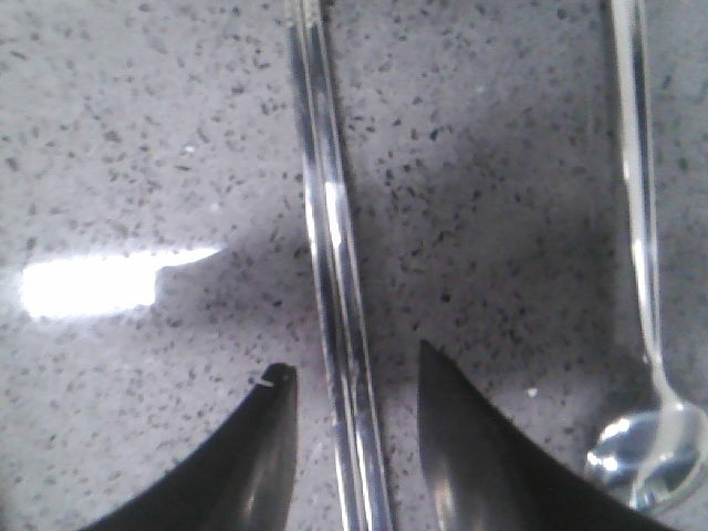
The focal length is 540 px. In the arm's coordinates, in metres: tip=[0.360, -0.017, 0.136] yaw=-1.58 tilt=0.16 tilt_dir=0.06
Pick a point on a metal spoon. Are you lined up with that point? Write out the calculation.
Metal spoon: pixel (653, 431)
Where the gripper would land: (364, 354)
Offset right in the image: about 0.079 m
Offset up in the image: about -0.026 m
Image right, in the arm's axes = (cos(yaw), sin(yaw)) = (cos(-1.58), sin(-1.58)) = (-0.009, -1.000)
Image up, in the arm's axes = (-sin(yaw), cos(yaw)) = (1.000, -0.009)
Move = offset right * image right + offset up * image up = 0.079 * (-0.009, -1.000) + (-0.026) * (1.000, -0.009) = (-0.027, -0.079) m
New position = tip + move = (0.360, -0.017) + (-0.027, -0.079) = (0.333, -0.096) m
Length of the move = sqrt((-0.027)^2 + (-0.079)^2) = 0.083 m
Lined up (within 0.02 m)? 0.083 >= 0.02, so no
